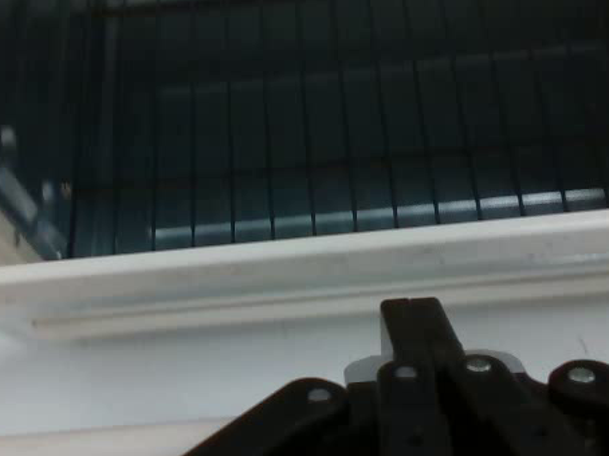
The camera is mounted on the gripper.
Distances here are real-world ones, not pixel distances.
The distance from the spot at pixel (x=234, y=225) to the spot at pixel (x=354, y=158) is 8.4 cm.
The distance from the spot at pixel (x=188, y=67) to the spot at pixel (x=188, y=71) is 0.3 cm.
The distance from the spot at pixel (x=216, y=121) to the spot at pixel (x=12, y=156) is 14.9 cm.
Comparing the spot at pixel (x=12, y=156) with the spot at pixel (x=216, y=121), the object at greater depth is the spot at pixel (x=216, y=121).
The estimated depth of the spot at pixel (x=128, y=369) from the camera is 43.5 cm.
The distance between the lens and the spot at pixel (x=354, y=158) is 49.3 cm.
